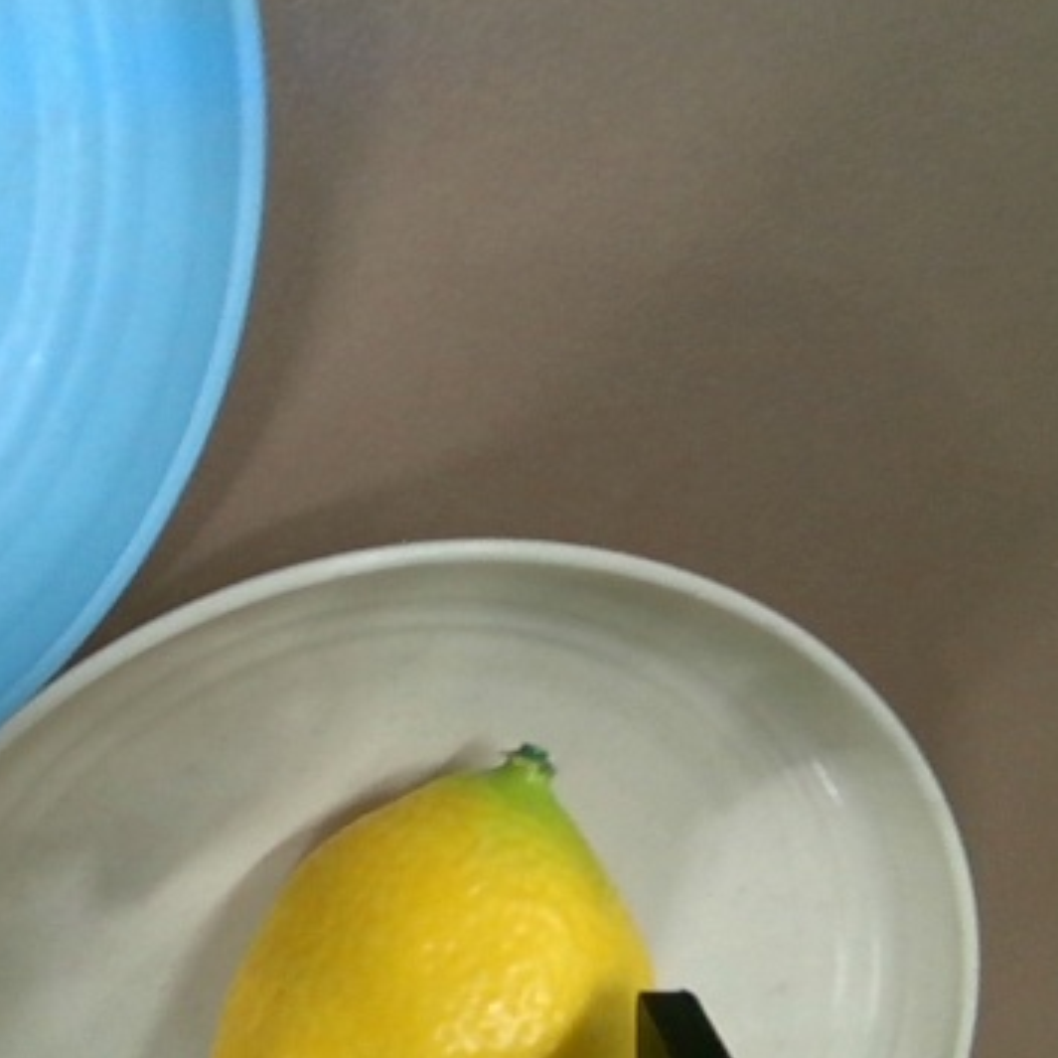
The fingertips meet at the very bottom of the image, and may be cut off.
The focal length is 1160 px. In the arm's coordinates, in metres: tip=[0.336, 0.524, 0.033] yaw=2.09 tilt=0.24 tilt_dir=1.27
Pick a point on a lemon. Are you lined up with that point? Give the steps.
Lemon: pixel (430, 1044)
Where the gripper would land: (301, 1011)
Gap right in the picture ~ 0.015 m
Gap up in the picture ~ 0.009 m (as if seen from straight overhead; perspective puts the point's pixel below the landing spot)
Picture right, in the arm's axes = (cos(yaw), sin(yaw)) = (cos(2.09), sin(2.09)) = (-0.496, 0.868)
Picture up, in the arm's axes = (-sin(yaw), cos(yaw)) = (-0.868, -0.496)
Move = gap right * picture right + gap up * picture up = 0.015 * (-0.496, 0.868) + 0.009 * (-0.868, -0.496) = (-0.015, 0.009) m
Goal = tip + move = (0.336, 0.524) + (-0.015, 0.009) = (0.321, 0.533) m
Length of the move = sqrt((-0.015)**2 + 0.009**2) = 0.017 m
Lined up (within 0.02 m)? 0.017 < 0.02, so yes
